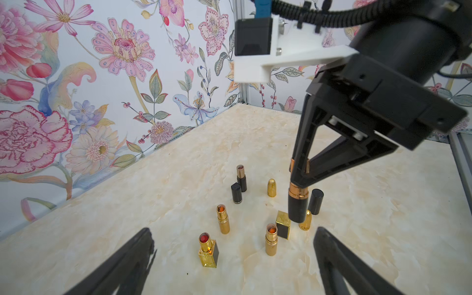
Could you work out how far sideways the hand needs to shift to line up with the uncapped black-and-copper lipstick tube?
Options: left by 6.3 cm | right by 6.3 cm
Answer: right by 6.3 cm
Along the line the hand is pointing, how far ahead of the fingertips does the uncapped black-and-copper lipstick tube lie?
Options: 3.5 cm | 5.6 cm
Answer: 5.6 cm
